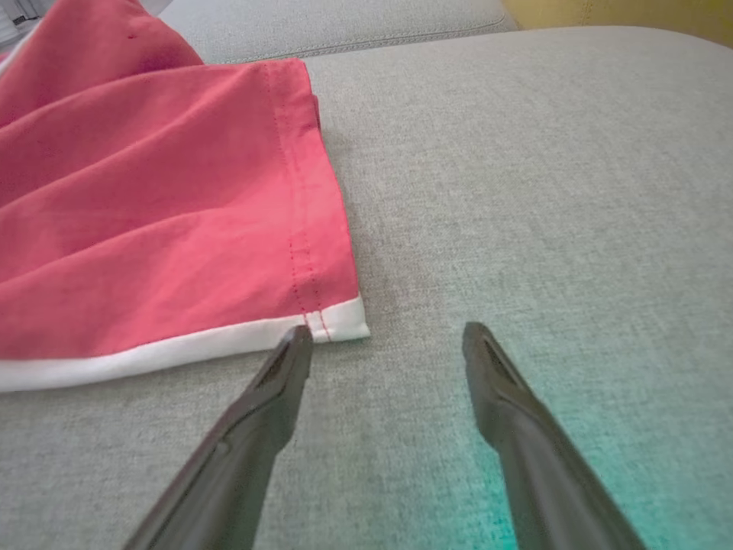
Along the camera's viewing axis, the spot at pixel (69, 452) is 10.3 cm out.
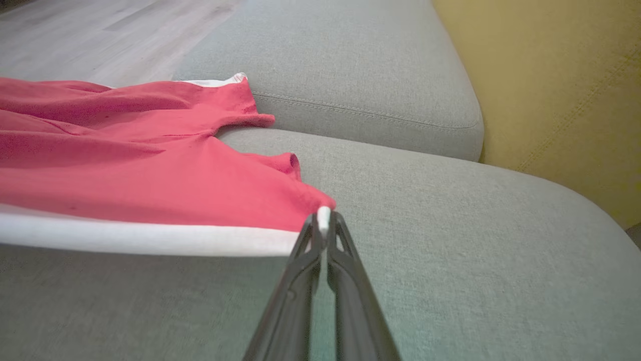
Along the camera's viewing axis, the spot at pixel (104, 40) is 115.2 cm out.
